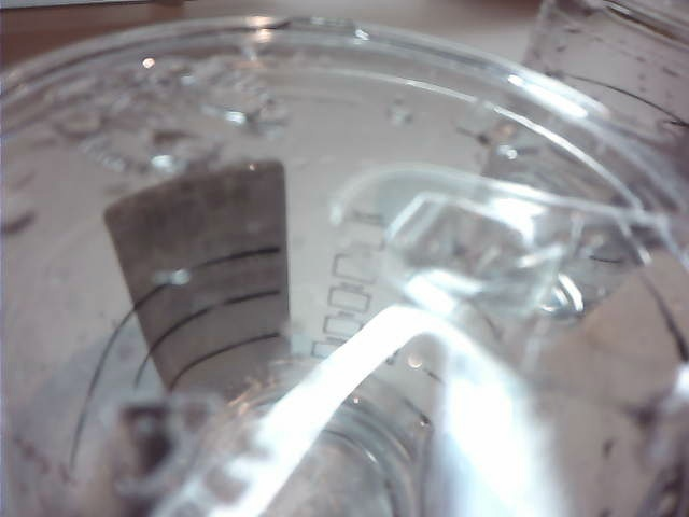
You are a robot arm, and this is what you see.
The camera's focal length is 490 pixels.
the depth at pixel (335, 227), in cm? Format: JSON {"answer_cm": 22.2}
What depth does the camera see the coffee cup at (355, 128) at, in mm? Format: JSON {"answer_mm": 284}
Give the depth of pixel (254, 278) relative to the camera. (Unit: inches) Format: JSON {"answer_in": 7.6}
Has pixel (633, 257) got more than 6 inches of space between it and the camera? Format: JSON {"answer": true}
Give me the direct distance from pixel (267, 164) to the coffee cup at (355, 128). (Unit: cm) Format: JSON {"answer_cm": 6.7}
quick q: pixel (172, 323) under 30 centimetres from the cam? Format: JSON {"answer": true}
